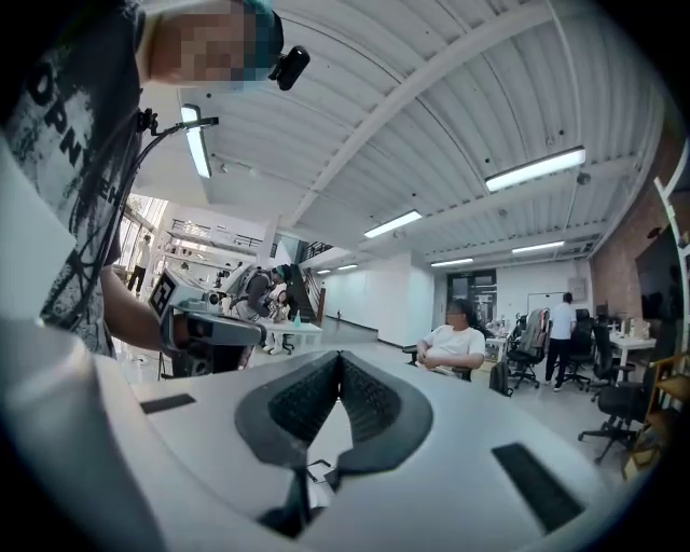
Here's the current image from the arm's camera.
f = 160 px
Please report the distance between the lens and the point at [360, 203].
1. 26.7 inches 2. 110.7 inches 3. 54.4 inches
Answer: 2
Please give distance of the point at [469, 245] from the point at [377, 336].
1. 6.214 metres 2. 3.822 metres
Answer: 2
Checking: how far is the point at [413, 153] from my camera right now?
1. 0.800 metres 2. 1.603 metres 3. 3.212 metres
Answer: 2
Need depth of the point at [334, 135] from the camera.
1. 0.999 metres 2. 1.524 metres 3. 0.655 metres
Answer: 2
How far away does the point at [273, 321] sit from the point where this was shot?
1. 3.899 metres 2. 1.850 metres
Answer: 2
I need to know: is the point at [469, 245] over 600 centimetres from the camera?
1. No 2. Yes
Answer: 1
